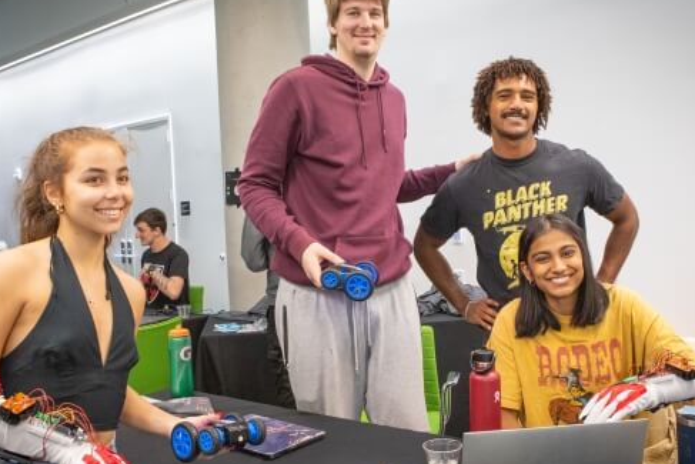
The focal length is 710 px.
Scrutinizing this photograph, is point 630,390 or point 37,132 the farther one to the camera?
point 37,132

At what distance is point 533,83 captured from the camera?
2194 millimetres

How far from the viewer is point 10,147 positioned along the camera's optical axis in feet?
30.6

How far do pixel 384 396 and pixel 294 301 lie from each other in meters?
0.36

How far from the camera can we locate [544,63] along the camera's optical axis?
4.62 metres

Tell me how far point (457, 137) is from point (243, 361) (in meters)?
2.40

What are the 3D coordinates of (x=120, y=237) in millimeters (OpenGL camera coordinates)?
(-2486, -63, -7696)

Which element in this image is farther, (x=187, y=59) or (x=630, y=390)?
(x=187, y=59)

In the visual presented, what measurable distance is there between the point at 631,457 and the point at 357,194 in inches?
38.0

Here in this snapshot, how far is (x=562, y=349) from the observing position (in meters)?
1.88

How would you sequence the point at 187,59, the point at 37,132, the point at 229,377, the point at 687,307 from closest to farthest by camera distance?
the point at 229,377 → the point at 687,307 → the point at 187,59 → the point at 37,132

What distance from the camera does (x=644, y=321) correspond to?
74.0 inches

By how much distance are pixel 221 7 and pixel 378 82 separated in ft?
9.63

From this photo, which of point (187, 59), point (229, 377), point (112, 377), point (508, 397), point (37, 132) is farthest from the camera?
point (37, 132)

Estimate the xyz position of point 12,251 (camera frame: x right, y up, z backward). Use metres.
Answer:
(-0.62, -0.04, -1.29)

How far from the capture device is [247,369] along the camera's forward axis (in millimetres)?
3592

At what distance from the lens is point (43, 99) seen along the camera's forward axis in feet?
28.7

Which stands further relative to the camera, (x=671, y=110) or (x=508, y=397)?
(x=671, y=110)

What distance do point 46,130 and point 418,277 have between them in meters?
5.72

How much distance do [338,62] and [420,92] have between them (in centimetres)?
340

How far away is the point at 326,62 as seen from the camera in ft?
6.52

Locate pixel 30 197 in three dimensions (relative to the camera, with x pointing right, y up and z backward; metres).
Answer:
(-0.65, 0.07, -1.43)

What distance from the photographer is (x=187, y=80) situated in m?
6.86
